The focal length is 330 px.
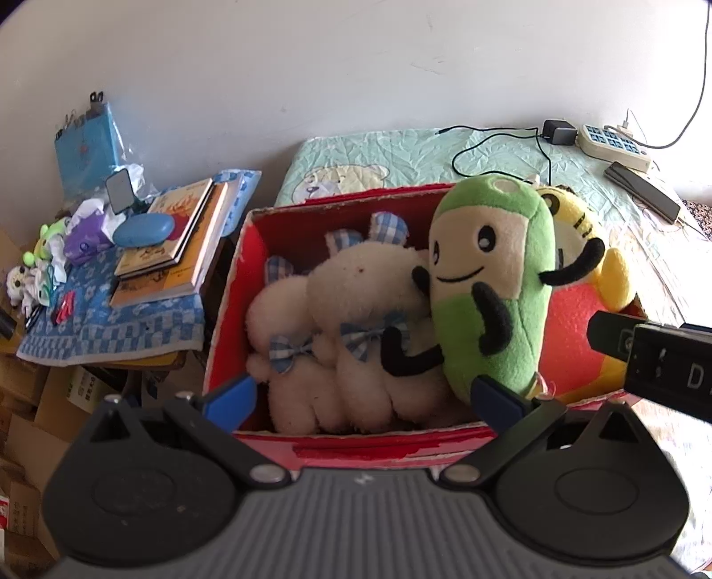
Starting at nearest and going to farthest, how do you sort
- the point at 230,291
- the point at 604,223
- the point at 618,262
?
the point at 618,262 → the point at 230,291 → the point at 604,223

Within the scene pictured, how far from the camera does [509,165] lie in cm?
49.4

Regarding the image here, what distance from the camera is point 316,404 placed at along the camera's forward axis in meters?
0.21

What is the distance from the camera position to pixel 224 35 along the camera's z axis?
0.43 metres

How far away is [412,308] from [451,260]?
4.0cm

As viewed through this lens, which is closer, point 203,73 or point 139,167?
point 203,73

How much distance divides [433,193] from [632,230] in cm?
36.9

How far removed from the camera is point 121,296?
42.9 centimetres

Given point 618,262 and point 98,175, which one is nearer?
point 618,262

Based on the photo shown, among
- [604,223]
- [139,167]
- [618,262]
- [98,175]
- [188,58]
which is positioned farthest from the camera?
[139,167]

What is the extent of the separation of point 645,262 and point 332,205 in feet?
1.40

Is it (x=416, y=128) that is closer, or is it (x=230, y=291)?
(x=230, y=291)

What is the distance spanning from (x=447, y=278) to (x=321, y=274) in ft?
0.25

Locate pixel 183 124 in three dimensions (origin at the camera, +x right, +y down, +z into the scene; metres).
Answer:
(-0.399, -0.373, 0.567)

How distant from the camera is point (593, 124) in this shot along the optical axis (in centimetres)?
53.2

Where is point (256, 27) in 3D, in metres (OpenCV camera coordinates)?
(-0.199, -0.484, 0.425)

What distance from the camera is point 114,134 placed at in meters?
0.51

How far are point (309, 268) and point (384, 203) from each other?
3.95 inches

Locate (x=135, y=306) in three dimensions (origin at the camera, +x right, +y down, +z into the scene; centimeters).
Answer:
(-35.1, 1.5, 41.4)

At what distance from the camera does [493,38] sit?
432 mm

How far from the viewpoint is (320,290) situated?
19.8 centimetres

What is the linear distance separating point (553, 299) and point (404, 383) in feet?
0.37

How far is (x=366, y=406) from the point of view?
0.624 feet
